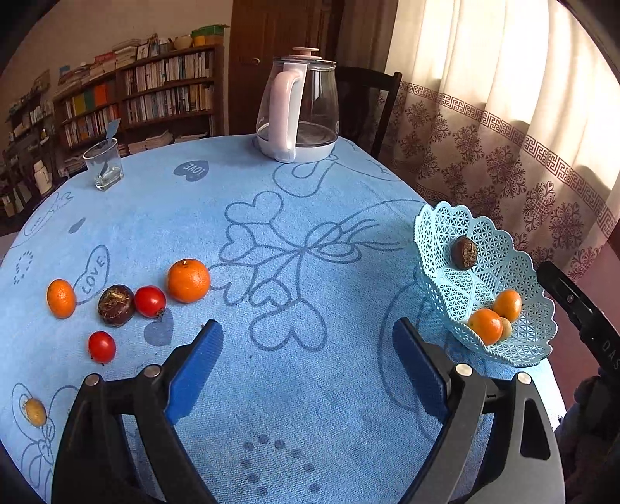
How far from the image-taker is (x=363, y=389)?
0.510 feet

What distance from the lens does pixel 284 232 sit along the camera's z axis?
10.26 inches

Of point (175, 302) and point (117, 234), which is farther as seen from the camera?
point (117, 234)

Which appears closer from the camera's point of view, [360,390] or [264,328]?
[360,390]

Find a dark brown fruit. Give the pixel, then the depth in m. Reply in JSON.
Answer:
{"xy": [115, 304], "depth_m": 0.153}

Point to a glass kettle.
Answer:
(298, 116)

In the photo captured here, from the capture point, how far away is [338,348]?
0.179 metres

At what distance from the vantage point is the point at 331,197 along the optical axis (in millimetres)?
318

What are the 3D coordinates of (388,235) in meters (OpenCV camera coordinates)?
(0.098, -0.024, 0.280)

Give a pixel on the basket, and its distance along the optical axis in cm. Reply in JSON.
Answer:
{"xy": [434, 233], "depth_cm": 25.5}

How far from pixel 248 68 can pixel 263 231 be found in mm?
1846

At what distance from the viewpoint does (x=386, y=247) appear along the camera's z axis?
26.5 cm

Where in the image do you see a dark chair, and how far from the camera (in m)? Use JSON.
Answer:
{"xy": [365, 105], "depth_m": 1.029}

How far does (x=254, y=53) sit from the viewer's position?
1295 mm

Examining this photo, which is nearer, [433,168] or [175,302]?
[175,302]

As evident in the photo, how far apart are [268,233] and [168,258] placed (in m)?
0.113

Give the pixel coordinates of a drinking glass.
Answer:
[104, 165]

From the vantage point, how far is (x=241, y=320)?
0.186m

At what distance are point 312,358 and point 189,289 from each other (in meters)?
0.113

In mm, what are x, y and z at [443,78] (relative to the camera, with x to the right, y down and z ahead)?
(526, -688, 622)

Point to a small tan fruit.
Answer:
(36, 412)

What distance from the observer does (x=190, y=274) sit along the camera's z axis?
0.178m

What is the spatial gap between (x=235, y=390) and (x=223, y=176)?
0.295 m
